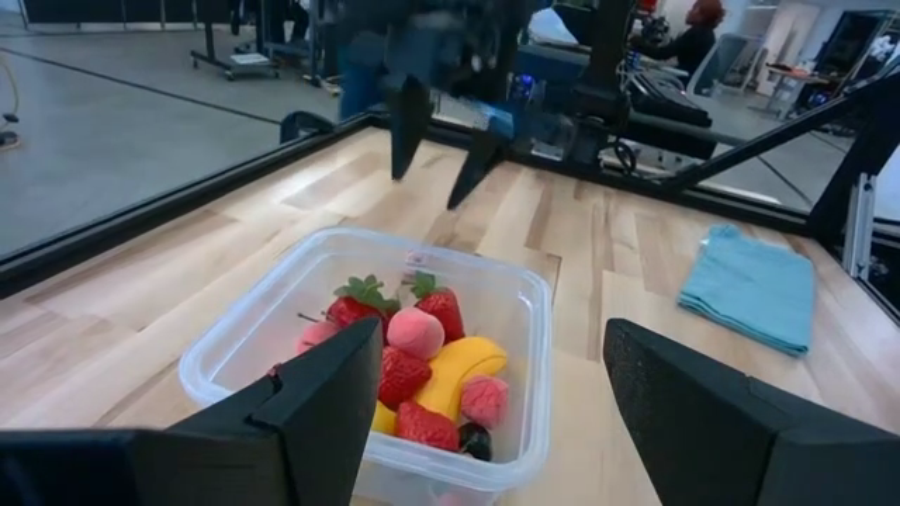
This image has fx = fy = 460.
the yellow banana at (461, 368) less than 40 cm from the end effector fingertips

yes

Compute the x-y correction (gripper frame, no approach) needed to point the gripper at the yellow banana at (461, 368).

0.6 cm left, 11.6 cm down

